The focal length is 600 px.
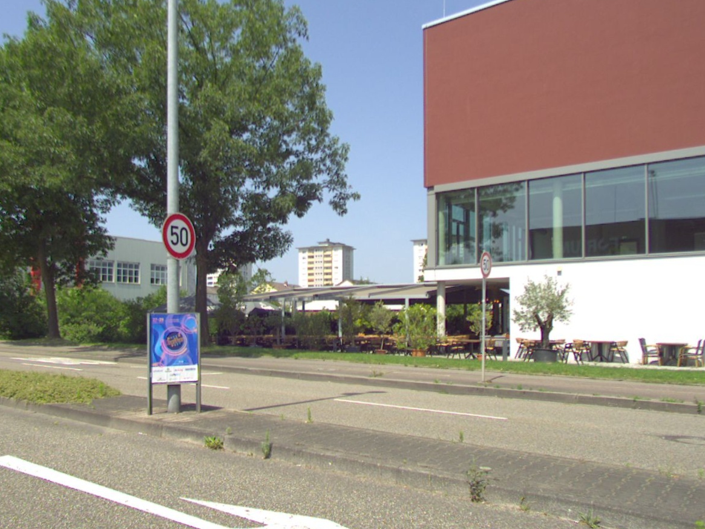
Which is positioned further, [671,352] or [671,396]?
[671,352]

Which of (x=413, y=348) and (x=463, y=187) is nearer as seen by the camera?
(x=413, y=348)

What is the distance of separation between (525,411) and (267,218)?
1488 centimetres

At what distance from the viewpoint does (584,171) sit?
24160mm

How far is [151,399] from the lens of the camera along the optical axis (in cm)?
991

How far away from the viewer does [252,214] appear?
23.7 m

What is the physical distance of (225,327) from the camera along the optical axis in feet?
115

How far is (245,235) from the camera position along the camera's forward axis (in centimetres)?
2406

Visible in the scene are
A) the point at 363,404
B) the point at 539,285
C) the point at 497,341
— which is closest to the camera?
the point at 363,404

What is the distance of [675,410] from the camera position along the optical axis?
11760 mm

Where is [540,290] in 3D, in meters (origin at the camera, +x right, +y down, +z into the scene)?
(6.01, 0.86, 20.74)

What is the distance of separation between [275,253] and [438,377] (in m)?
11.2

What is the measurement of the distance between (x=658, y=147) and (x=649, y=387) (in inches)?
468

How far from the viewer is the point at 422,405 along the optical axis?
11.1 m

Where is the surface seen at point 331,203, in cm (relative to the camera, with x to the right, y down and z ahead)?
(-83, -224, 2328)

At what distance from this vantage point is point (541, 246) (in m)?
38.9

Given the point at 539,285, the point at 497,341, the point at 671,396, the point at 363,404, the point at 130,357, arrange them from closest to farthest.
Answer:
the point at 363,404 → the point at 671,396 → the point at 539,285 → the point at 130,357 → the point at 497,341

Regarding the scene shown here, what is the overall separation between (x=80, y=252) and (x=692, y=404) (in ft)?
97.9

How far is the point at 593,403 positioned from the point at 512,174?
14.6 m

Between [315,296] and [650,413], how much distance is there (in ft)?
69.2

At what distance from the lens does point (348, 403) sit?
10762 millimetres

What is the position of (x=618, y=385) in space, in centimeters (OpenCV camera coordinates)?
(581, 262, 1422)

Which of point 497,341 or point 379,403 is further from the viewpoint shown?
point 497,341
